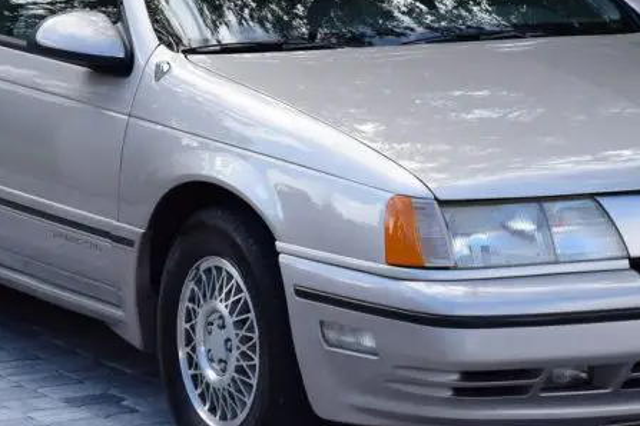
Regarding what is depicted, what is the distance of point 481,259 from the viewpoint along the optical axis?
822cm

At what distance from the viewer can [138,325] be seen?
9.66 m

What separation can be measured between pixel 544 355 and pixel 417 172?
21.4 inches

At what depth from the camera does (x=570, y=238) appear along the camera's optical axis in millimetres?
8265

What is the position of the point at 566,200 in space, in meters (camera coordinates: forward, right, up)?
(8.29, 0.59, 0.03)

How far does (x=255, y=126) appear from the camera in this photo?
890cm

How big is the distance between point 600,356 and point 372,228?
63cm

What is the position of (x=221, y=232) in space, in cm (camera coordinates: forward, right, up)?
(898, -26, -5)

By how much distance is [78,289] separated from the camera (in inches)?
395

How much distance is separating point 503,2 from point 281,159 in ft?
6.02

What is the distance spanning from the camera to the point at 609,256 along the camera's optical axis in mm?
8275

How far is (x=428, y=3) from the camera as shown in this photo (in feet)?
33.5

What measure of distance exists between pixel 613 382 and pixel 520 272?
0.39m

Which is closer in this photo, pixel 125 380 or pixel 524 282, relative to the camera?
pixel 524 282

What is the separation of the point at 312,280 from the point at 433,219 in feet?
1.46

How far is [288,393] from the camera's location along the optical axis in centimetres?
877

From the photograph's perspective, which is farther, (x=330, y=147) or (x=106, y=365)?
(x=106, y=365)

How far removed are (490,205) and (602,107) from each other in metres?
0.89

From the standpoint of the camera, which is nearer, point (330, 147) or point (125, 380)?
point (330, 147)

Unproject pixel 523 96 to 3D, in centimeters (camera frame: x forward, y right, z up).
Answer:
(913, 54, 31)

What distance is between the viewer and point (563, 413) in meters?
8.35
